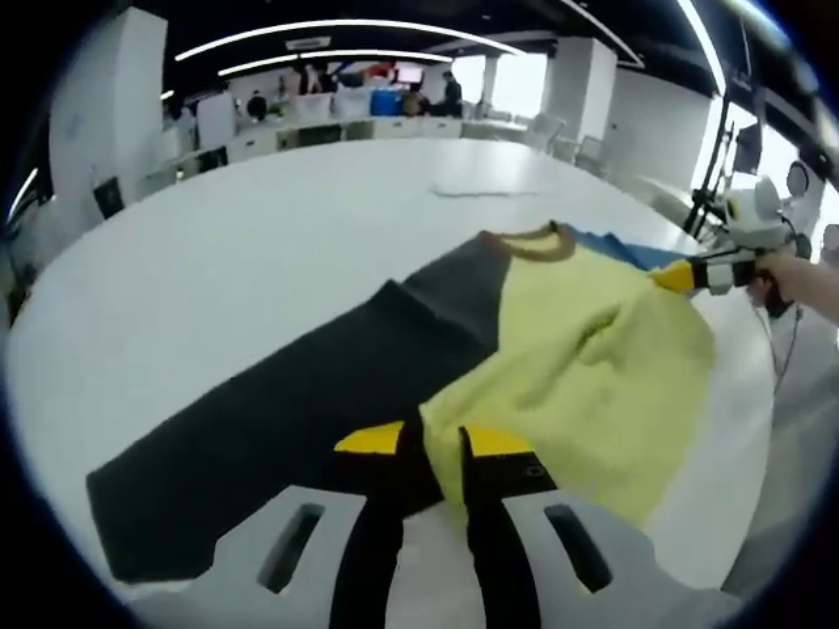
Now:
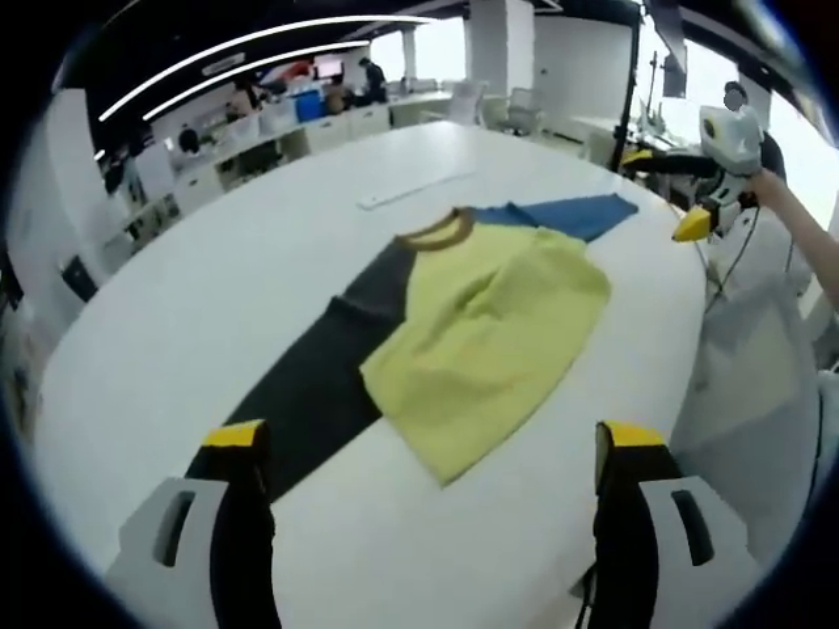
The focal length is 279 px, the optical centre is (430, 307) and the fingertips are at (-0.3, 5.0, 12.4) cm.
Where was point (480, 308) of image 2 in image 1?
[601, 351]
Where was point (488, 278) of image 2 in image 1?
[611, 313]
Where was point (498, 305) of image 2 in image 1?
[621, 352]
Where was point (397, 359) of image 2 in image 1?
[490, 406]
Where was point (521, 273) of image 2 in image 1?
[645, 317]
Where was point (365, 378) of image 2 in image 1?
[428, 426]
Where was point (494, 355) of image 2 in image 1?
[617, 424]
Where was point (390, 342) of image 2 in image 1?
[474, 375]
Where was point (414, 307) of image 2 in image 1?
[509, 327]
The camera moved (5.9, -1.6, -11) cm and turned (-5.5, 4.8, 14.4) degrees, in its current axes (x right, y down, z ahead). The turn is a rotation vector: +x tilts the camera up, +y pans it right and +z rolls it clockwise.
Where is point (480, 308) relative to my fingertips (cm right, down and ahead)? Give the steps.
Same point in image 1: (601, 351)
Lens distortion: too large to triangulate
Depth ≈ 29.2 cm
Right of the camera = (x - centre x) * depth / focal length = (480 - 430) * 29.2 / 279 = 5.2 cm
Down from the camera = (y - centre y) * depth / focal length = (308 - 307) * 29.2 / 279 = 0.1 cm
From the fingertips = (right, down, depth) - fingertips = (5.2, 0.1, 29.2) - (-0.3, 5.0, 12.4) = (5.5, -4.9, 16.8) cm
Is that point where the fingertips would close? no
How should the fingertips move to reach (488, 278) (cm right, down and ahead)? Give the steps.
Same point in image 1: (611, 313)
Lens distortion: too large to triangulate
Depth ≈ 30.6 cm
Right of the camera = (x - centre x) * depth / focal length = (488 - 430) * 30.6 / 279 = 6.4 cm
Down from the camera = (y - centre y) * depth / focal length = (278 - 307) * 30.6 / 279 = -3.2 cm
From the fingertips = (right, down, depth) - fingertips = (6.4, -3.2, 30.6) - (-0.3, 5.0, 12.4) = (6.7, -8.2, 18.2) cm
Is that point where the fingertips would close? no
